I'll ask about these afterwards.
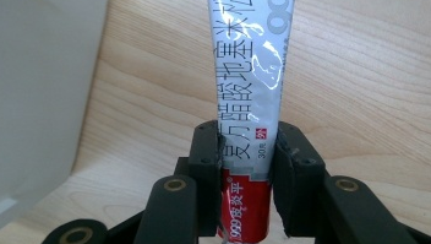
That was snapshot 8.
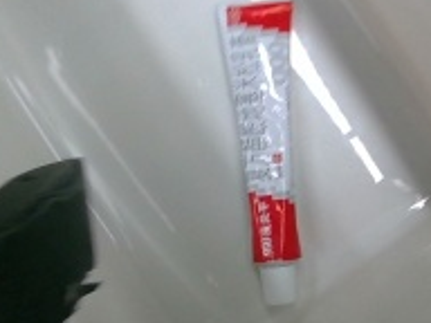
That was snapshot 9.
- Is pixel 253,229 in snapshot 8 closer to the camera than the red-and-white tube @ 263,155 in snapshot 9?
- yep
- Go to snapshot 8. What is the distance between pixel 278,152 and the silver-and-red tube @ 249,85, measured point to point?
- 2.5 cm
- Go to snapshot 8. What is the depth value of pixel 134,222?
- 6.9 cm
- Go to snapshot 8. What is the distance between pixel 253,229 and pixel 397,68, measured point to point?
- 15.0 cm
